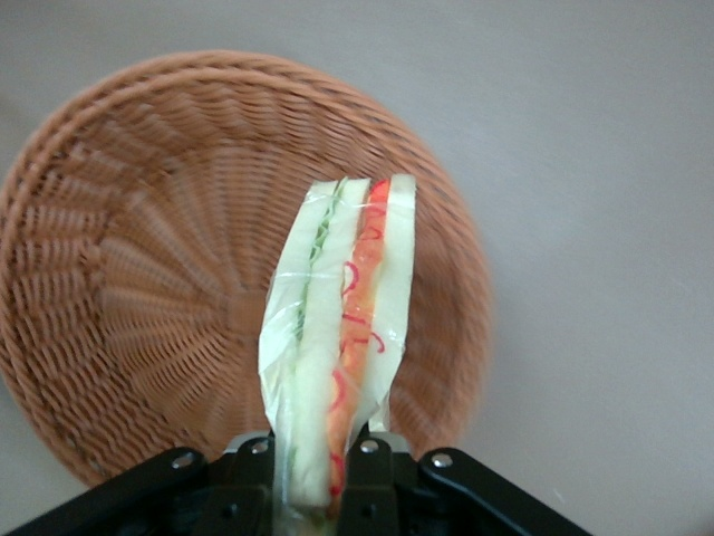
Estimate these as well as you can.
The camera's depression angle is 78 deg.
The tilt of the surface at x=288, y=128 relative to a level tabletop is 56 deg.
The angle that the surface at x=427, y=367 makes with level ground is 56 deg.
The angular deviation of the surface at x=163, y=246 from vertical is 87 deg.
